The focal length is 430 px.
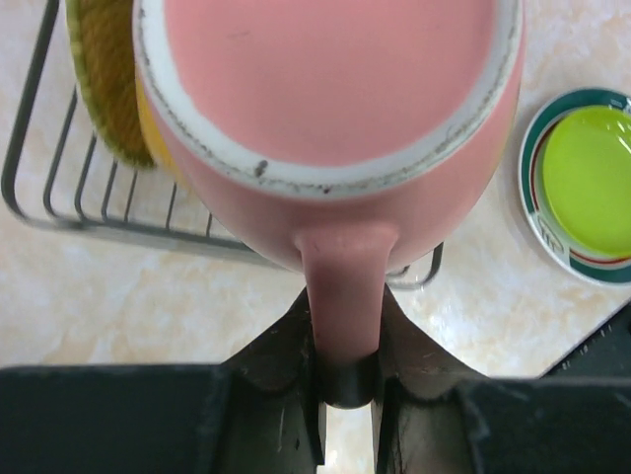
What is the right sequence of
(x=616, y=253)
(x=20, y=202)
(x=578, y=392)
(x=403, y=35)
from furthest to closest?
(x=616, y=253)
(x=20, y=202)
(x=403, y=35)
(x=578, y=392)

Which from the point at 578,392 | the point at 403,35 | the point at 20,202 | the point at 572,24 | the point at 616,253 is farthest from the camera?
the point at 572,24

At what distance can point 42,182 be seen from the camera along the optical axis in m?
0.344

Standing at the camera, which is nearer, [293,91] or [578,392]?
[578,392]

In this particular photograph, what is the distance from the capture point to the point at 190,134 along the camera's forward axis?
2.46 inches

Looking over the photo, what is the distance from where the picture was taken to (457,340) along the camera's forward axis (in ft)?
1.238

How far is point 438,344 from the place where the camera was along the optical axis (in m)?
0.088

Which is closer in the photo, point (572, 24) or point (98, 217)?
point (98, 217)

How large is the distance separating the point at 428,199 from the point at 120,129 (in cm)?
21.8

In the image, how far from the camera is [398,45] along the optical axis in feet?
0.197

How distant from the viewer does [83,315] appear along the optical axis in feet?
1.102

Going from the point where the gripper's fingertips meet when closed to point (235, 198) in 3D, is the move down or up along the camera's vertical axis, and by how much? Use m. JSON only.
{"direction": "up", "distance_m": 0.025}

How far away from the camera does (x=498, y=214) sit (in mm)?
399

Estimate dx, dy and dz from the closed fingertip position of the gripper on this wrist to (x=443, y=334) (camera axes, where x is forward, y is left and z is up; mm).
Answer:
(228, -104, -68)

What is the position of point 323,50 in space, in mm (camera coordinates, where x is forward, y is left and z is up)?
(61, -1, 27)

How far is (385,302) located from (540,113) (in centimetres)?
36.6

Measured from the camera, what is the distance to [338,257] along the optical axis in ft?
0.225

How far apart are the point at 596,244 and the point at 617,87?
0.607 ft

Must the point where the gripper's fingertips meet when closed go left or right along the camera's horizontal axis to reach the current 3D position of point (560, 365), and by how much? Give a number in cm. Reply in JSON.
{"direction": "right", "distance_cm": 22.4}

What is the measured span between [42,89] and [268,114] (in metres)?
0.372

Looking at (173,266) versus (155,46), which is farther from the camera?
(173,266)

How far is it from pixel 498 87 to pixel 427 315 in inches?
13.34

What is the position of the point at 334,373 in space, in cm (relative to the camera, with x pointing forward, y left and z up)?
(9.3, -0.4, -3.0)

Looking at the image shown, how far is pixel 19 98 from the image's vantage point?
13.73 inches

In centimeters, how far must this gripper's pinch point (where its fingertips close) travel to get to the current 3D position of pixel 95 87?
16.5

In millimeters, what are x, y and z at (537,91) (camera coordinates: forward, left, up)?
(422, -230, 151)
